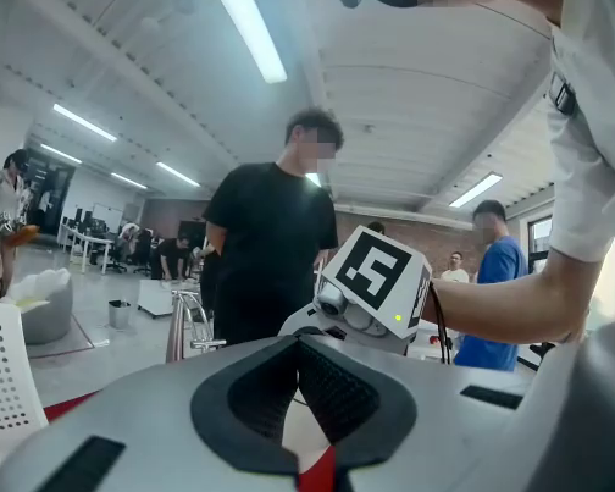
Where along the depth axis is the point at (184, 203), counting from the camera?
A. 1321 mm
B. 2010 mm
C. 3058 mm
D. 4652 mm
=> D.
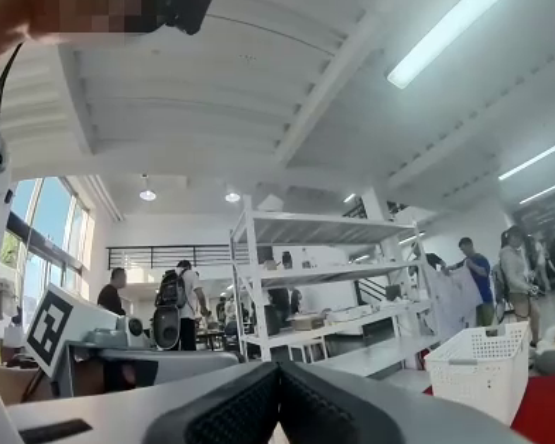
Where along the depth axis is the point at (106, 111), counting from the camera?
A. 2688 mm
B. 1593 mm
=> B.
